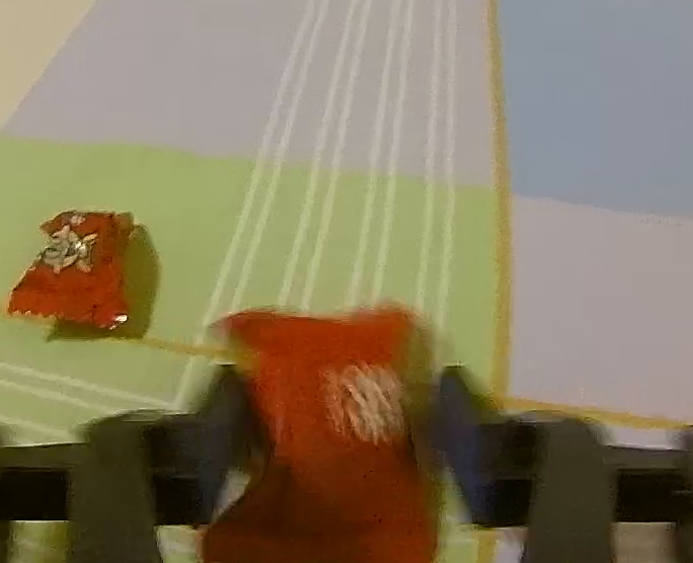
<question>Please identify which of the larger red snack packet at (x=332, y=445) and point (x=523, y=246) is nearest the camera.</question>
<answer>The larger red snack packet at (x=332, y=445), it seems.</answer>
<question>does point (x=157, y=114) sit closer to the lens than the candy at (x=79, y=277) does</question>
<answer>no</answer>
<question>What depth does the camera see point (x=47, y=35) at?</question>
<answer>The camera is 11.4 inches from point (x=47, y=35).</answer>
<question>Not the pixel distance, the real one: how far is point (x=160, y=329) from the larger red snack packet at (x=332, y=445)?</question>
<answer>Roughly 3.1 inches.</answer>
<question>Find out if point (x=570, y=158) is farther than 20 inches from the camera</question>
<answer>no</answer>
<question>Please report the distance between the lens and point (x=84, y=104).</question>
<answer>It's roughly 10.1 inches from the lens.</answer>
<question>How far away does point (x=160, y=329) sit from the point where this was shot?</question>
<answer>Somewhere near 7.6 inches.</answer>
